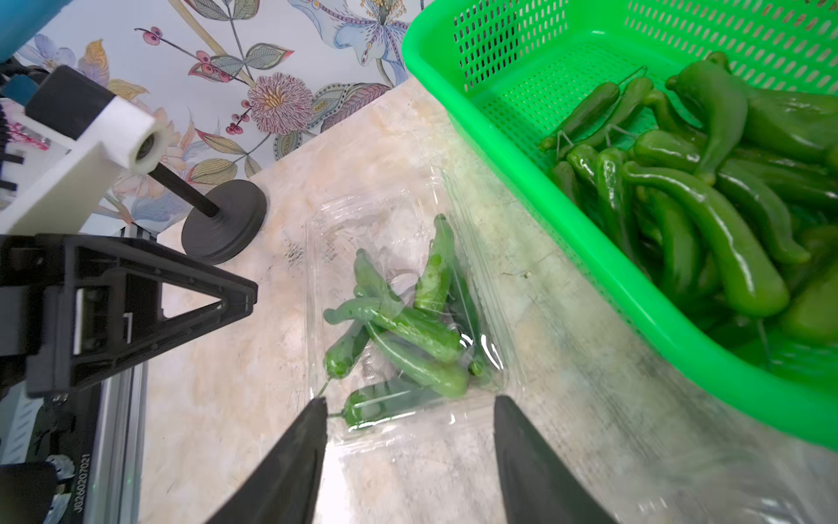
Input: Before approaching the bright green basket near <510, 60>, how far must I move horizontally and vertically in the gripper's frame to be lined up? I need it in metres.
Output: 0.113 metres right / 0.120 metres up
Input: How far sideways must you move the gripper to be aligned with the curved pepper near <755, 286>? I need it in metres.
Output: 0.168 metres right
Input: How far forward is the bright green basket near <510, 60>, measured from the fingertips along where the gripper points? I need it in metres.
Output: about 0.328 metres
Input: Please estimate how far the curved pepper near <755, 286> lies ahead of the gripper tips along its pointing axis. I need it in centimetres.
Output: about 5.9 centimetres
